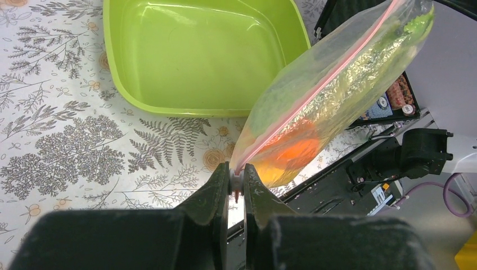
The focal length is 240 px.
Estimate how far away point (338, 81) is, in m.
0.167
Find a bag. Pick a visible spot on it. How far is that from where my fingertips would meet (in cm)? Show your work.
Where the fingertips would meet: pixel (236, 168), depth ~ 14.9 cm
Bag: pixel (328, 86), depth ~ 16.4 cm
Ahead = object depth - fingertip depth = 16.4 - 14.9 = 1.5 cm
Right of the fingertips ~ 6.3 cm
Down from the fingertips ~ -5.3 cm
Total distance = sqrt(ahead**2 + right**2 + down**2) = sqrt(1.5**2 + 6.3**2 + (-5.3)**2) = 8.4 cm
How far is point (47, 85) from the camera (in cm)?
35.3
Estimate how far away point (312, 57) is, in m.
0.194
